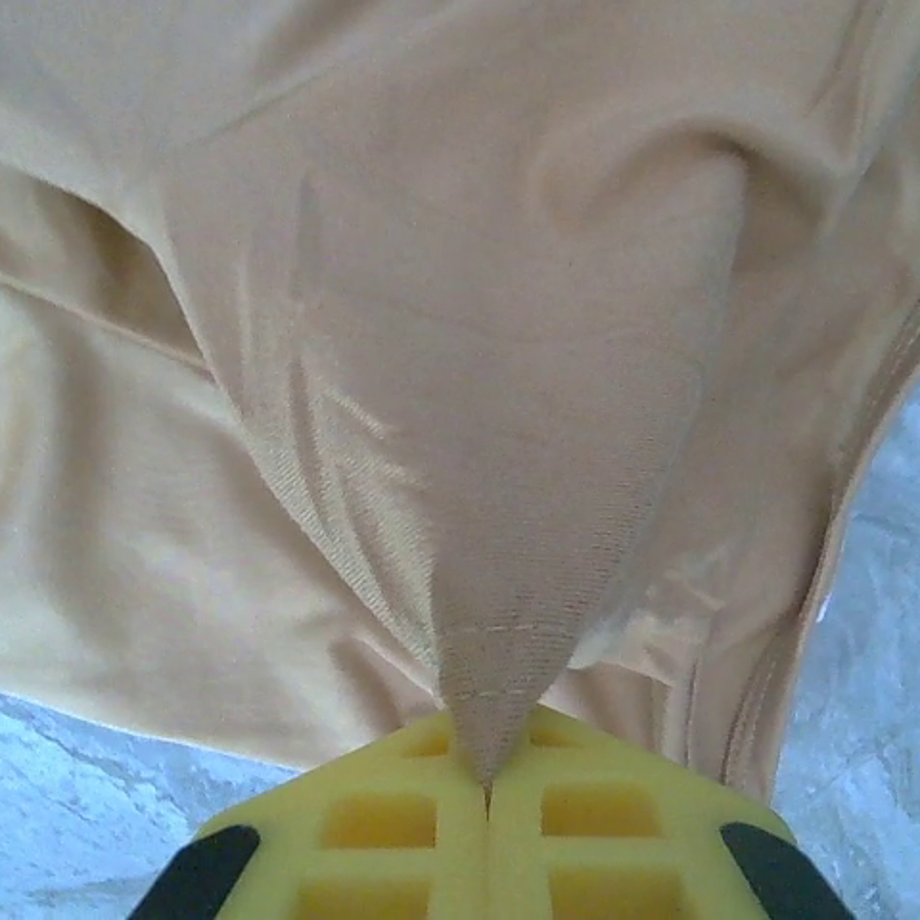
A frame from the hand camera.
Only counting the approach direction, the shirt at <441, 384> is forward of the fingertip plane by 6 centimetres.
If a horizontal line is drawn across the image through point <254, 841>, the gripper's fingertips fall above it.
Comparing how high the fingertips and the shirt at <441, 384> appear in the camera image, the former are lower.
